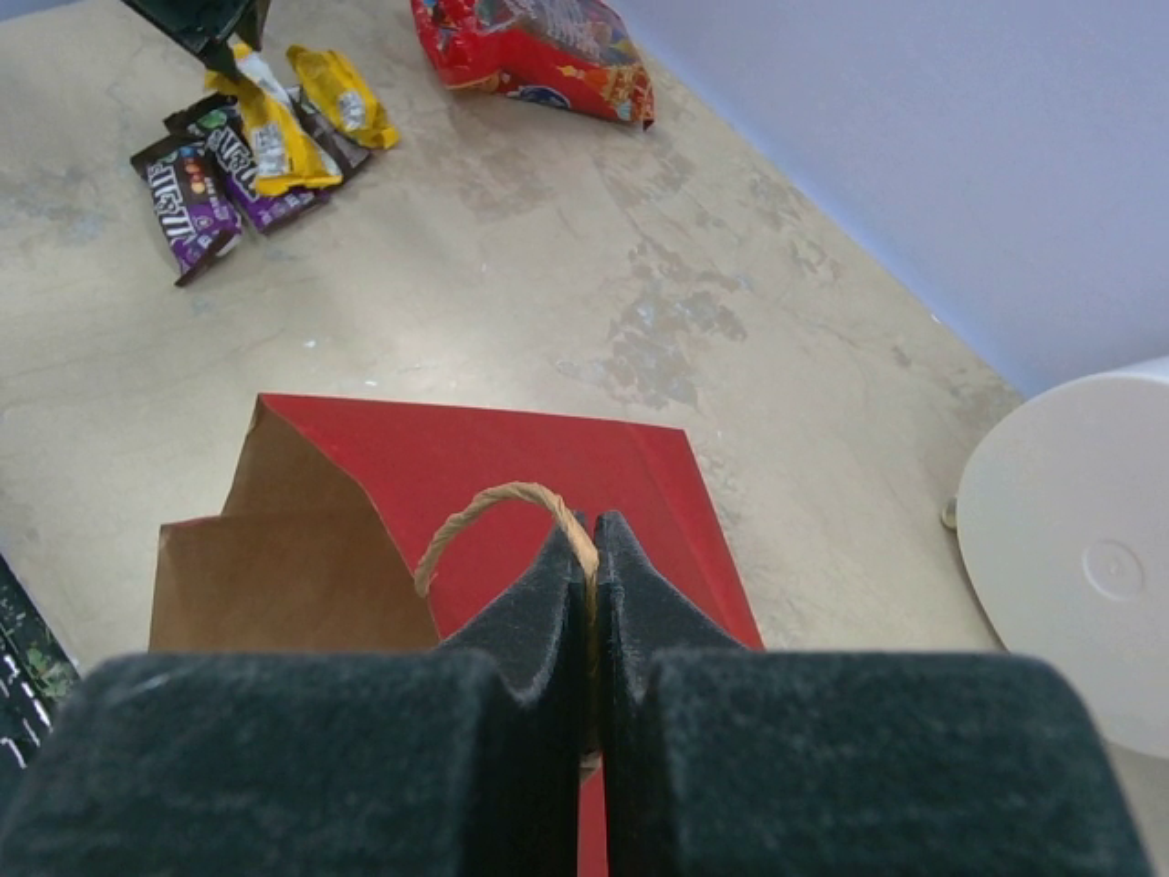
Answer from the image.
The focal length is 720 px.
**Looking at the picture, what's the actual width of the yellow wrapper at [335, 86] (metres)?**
0.042

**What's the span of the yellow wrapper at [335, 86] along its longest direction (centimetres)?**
11.0

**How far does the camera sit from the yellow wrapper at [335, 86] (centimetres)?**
59.6

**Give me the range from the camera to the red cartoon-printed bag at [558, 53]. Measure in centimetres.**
60.9

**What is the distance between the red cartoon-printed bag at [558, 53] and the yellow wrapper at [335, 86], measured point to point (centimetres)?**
19.0

